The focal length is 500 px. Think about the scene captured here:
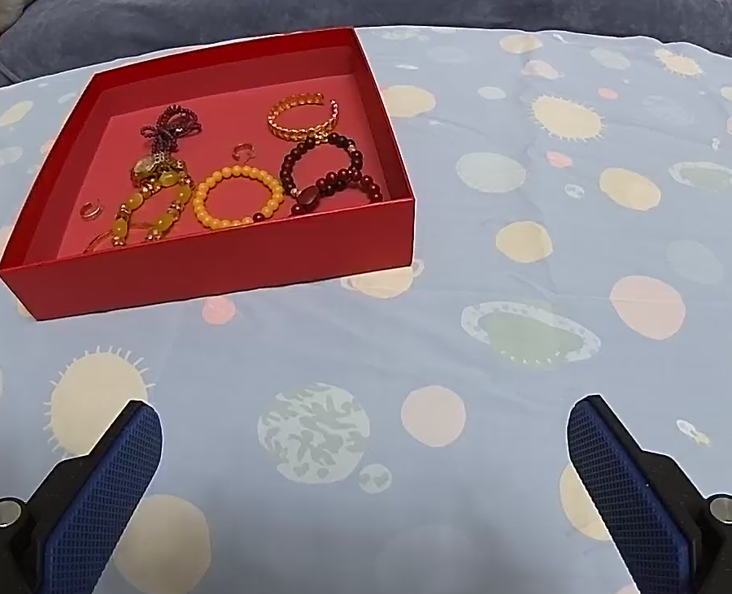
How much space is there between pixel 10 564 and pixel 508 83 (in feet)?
1.532

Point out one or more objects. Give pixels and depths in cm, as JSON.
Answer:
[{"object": "tablecloth", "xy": [647, 224], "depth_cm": 29.7}]

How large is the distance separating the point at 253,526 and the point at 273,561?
19 mm

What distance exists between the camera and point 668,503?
0.066 metres

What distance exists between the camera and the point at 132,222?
0.321 m

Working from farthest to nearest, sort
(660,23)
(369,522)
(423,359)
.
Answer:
(660,23) → (423,359) → (369,522)

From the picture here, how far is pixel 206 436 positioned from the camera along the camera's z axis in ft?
0.742

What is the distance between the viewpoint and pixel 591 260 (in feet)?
0.923

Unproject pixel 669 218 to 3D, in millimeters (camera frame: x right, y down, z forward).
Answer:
(210, -51, 300)

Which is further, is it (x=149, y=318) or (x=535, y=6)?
(x=535, y=6)

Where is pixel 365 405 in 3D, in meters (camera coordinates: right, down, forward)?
(0.000, 0.051, 0.234)

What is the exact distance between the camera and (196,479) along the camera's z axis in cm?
21.3

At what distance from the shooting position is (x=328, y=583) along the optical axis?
0.183 metres

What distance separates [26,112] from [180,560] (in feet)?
1.704

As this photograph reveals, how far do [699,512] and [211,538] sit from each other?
19.3cm

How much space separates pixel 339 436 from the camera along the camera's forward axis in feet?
0.733

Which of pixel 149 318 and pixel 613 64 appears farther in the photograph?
pixel 613 64

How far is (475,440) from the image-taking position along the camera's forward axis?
21.9cm
